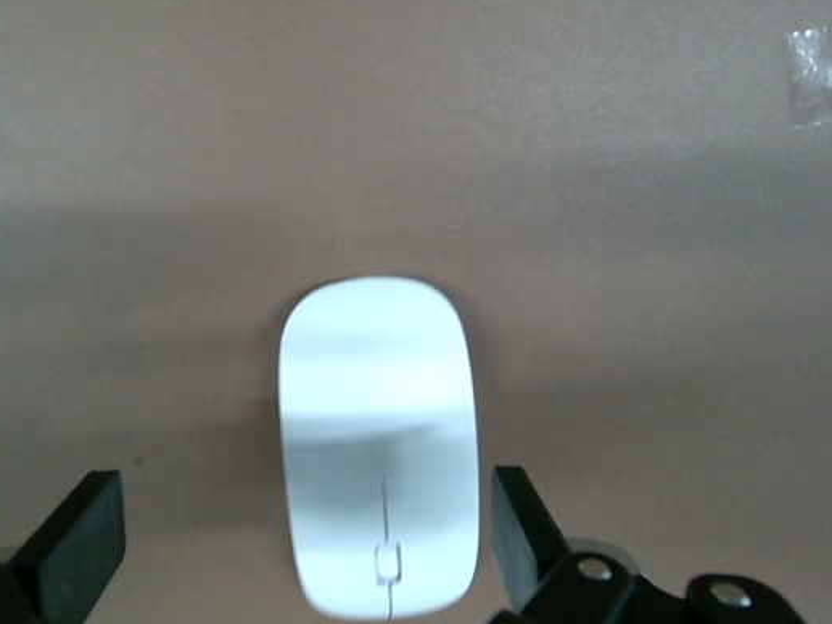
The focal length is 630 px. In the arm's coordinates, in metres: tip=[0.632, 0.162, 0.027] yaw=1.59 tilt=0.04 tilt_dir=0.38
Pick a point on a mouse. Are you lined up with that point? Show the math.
Mouse: at (378, 410)
Where the gripper would land: (313, 453)
Gap right in the image ≈ 0.019 m
Gap up in the image ≈ 0.012 m
Image right, in the arm's axes = (cos(yaw), sin(yaw)) = (cos(1.59), sin(1.59)) = (-0.019, 1.000)
Image up, in the arm's axes = (-sin(yaw), cos(yaw)) = (-1.000, -0.019)
Move = gap right × image right + gap up × image up = 0.019 × (-0.019, 1.000) + 0.012 × (-1.000, -0.019) = (-0.012, 0.019) m
Target = tip + move = (0.632, 0.162) + (-0.012, 0.019) = (0.620, 0.181) m
Length of the move = √((-0.012)² + 0.019²) = 0.022 m
Lined up (within 0.02 m)? 0.022 ≥ 0.02, so no
